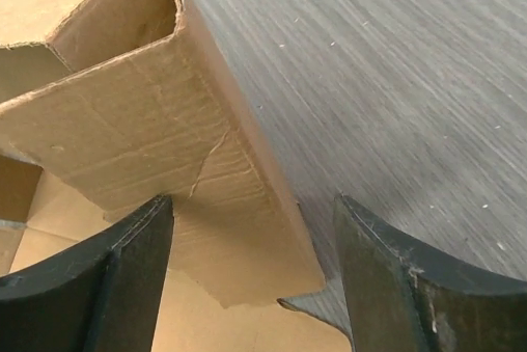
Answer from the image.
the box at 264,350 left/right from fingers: right by 0.8 centimeters
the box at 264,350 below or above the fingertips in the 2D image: below
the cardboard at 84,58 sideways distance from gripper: left by 4.7 centimeters
